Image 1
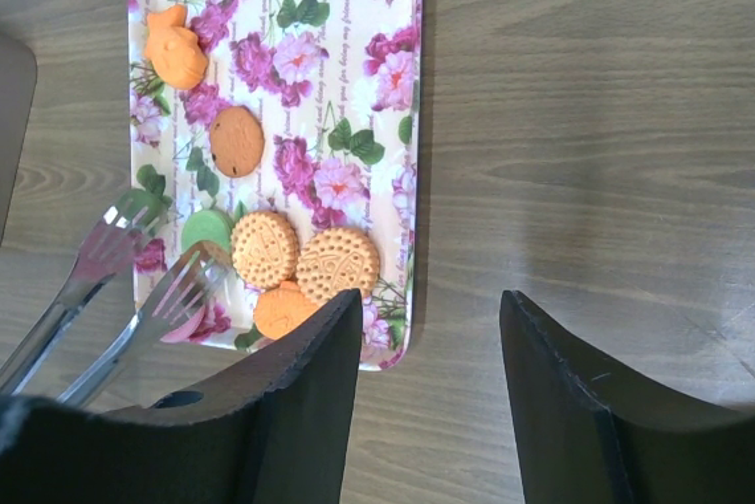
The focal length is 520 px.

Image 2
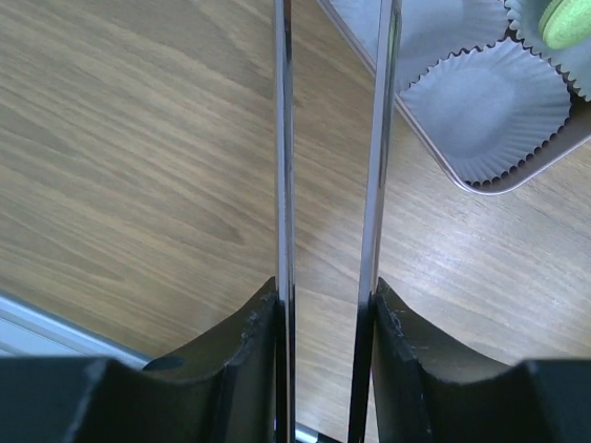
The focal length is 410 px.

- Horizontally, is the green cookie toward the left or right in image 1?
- left
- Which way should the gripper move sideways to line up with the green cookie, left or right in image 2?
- right
